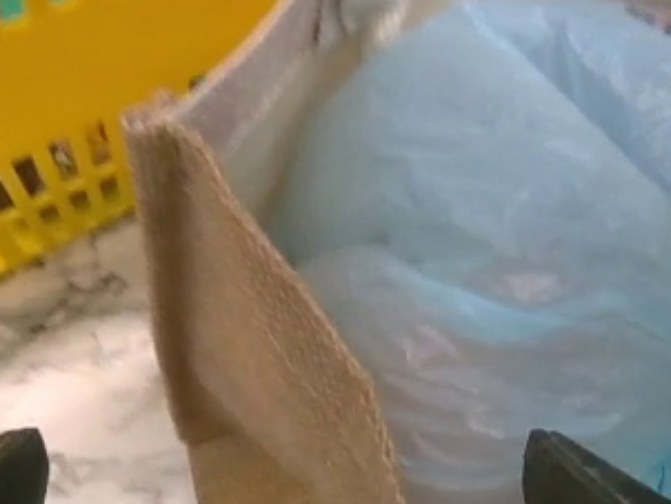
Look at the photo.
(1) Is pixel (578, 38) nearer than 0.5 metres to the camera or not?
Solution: Yep.
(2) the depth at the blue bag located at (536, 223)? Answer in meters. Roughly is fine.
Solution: Approx. 0.20 metres.
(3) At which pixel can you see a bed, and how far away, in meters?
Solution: There isn't a bed in this view.
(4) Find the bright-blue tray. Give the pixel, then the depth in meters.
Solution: I can't find the bright-blue tray in this picture.
